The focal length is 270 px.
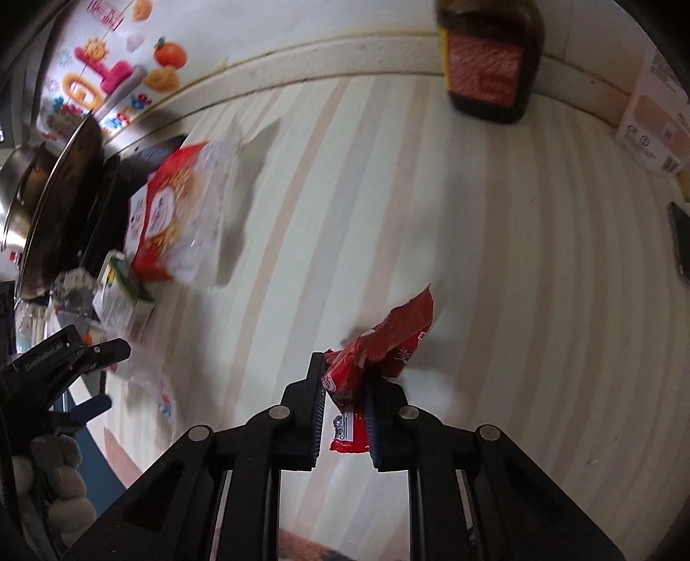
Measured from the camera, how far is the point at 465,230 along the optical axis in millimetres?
149

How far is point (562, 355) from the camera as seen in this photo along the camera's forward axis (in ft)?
0.373

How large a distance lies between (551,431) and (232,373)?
0.212 meters

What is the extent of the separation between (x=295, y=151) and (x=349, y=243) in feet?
0.352

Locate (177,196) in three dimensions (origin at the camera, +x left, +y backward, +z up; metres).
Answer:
(0.166, -0.222, 0.099)

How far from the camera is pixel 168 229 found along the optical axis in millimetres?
217

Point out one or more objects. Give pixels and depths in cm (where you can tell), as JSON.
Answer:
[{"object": "crumpled red wrapper", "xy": [388, 340]}, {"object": "dark sauce bottle", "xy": [487, 64]}, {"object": "carton", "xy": [120, 297], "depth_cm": 19.7}, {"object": "bag", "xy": [168, 212], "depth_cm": 22.1}, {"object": "striped counter", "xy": [517, 258], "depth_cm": 13.5}, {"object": "cardboard box", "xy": [655, 130]}]

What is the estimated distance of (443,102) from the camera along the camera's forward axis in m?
0.176

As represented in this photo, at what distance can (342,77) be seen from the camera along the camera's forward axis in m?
0.223

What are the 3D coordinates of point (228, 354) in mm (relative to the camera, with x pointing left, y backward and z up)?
(81, -178, -43)

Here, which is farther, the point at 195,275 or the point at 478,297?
the point at 195,275

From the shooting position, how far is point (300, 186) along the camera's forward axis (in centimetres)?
19.5

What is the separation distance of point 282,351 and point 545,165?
0.758 ft

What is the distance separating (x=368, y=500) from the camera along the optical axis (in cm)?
12.7

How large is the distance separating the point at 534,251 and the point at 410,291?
0.084 metres

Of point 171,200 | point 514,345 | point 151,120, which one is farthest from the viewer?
point 151,120

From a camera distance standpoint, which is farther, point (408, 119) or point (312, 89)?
point (312, 89)

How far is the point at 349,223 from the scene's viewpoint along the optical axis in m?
0.174
